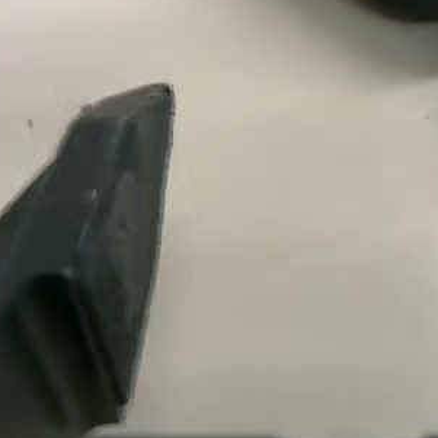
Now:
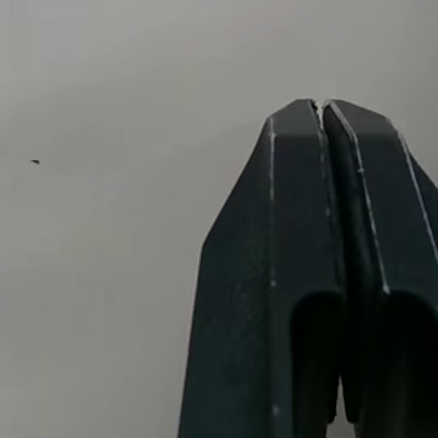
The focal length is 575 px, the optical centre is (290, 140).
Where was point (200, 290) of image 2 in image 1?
on the gripper
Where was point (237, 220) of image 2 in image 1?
on the gripper
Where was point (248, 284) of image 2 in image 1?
on the gripper
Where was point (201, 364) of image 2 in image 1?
on the gripper
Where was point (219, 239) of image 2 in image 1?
on the gripper
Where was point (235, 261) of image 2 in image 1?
on the gripper
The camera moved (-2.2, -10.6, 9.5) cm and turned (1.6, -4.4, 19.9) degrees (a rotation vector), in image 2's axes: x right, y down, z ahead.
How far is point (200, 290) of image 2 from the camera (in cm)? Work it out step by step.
Match in image 1: it moves with the camera, so can't triangulate
Depth ≈ 6.0 cm
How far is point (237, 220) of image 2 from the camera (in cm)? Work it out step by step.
Match in image 1: it moves with the camera, so can't triangulate
Depth ≈ 6.6 cm
